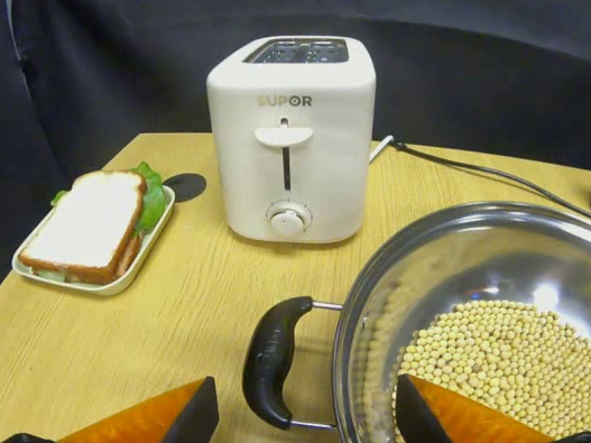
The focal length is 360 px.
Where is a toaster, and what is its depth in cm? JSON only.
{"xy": [292, 84], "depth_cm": 20.7}
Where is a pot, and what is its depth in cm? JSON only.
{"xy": [491, 249], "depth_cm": 24.5}
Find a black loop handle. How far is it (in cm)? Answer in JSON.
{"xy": [267, 404], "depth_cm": 13.4}
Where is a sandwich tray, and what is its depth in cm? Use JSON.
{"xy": [118, 286], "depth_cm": 24.6}
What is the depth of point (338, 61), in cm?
25.4
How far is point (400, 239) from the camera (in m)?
0.22
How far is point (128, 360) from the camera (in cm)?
21.0
